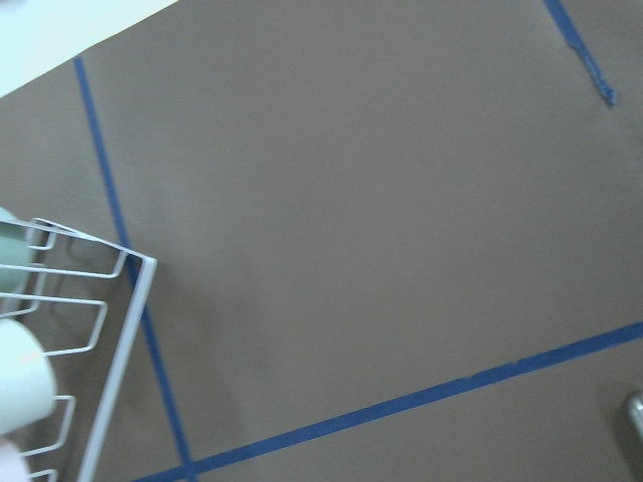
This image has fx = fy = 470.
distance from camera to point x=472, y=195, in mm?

343 mm

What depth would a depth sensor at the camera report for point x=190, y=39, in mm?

429 mm

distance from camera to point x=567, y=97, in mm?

335 mm

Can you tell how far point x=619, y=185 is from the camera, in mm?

319 mm

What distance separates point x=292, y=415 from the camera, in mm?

357 mm

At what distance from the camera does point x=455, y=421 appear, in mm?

325 mm

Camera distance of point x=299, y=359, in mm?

361 mm

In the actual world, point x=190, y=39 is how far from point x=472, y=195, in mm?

290 mm

